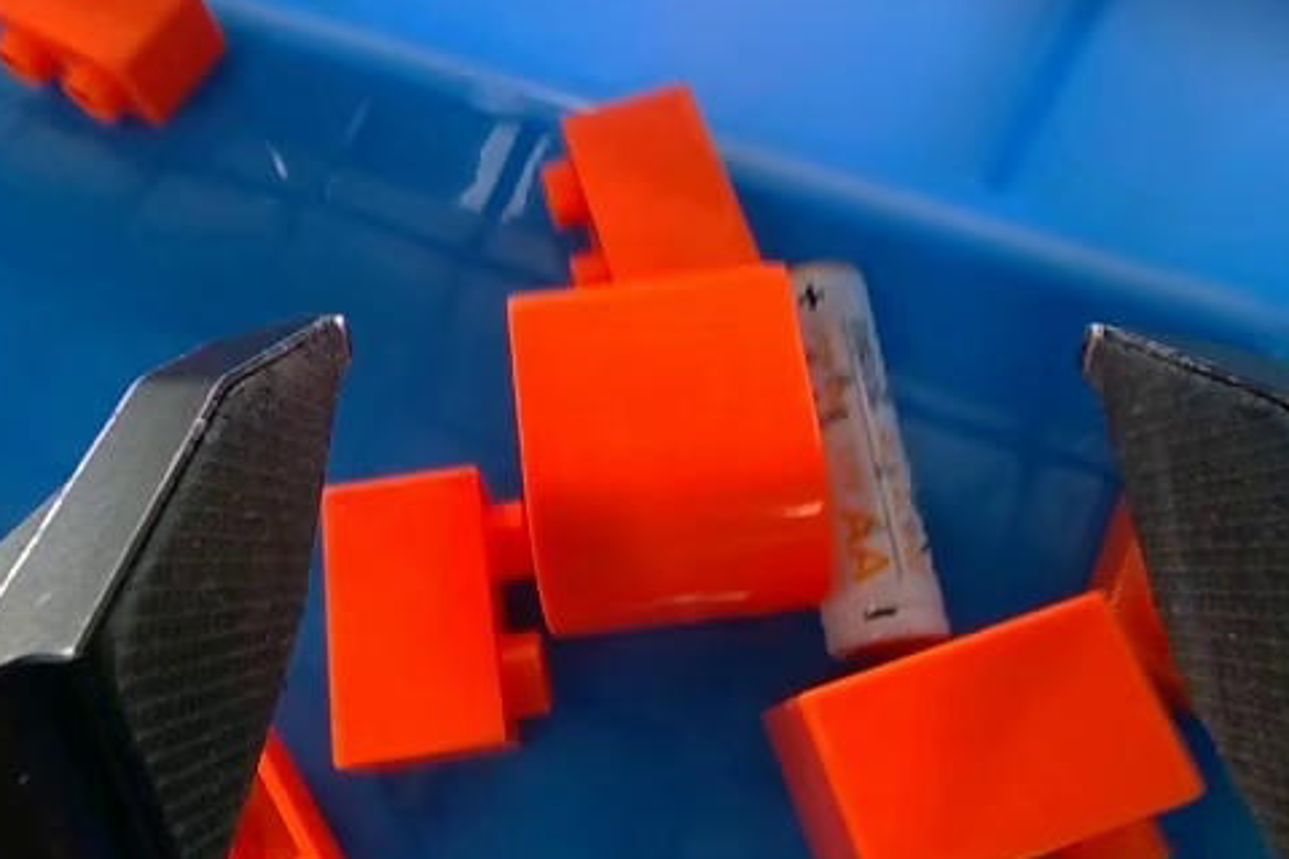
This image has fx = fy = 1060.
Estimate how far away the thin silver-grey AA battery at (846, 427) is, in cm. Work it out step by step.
Real size ≈ 5.0 cm
Edge pixels: (814, 265), (890, 646)
Size in the image = sqrt((890 - 814)^2 + (646 - 265)^2) = 389 px
Depth = focal length * real size / size in the image = 1060 * 5.0 / 389 = 13.6 cm
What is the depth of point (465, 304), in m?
0.160
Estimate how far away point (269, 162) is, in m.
0.174
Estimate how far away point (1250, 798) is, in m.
0.076
